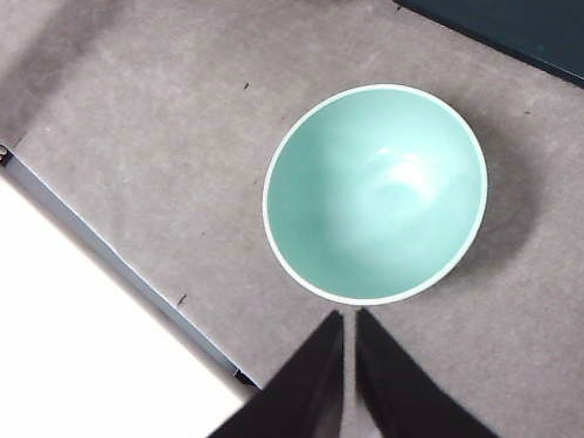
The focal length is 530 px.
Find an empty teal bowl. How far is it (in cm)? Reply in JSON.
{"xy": [373, 189], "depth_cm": 33.0}
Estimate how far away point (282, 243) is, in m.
0.30
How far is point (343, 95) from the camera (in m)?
0.30
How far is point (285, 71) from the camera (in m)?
0.38
